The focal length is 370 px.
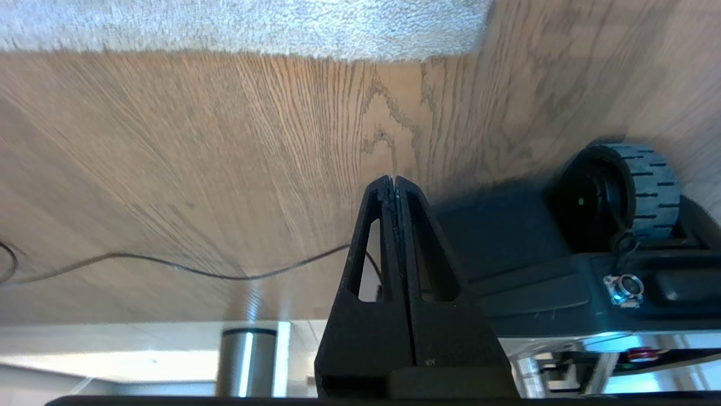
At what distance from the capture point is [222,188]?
0.555m

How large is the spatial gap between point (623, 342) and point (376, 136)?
13.55 inches

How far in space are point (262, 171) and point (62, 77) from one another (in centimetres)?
23.9

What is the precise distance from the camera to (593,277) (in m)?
0.355

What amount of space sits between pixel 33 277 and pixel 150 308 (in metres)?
0.307

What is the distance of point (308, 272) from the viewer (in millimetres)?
852

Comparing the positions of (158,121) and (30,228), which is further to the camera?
(30,228)

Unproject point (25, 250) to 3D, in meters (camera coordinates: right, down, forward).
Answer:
(-0.683, 0.079, 0.732)

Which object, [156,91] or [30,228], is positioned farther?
[30,228]

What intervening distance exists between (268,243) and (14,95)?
0.427 meters

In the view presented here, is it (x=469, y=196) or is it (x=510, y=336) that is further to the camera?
(x=469, y=196)

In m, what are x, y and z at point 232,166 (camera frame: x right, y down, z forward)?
(-0.180, -0.062, 0.509)

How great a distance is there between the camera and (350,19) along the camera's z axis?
30.4cm

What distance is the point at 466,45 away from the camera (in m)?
0.338

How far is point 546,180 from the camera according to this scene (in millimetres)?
559

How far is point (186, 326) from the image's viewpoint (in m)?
1.282

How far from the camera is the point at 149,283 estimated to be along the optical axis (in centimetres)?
90.3
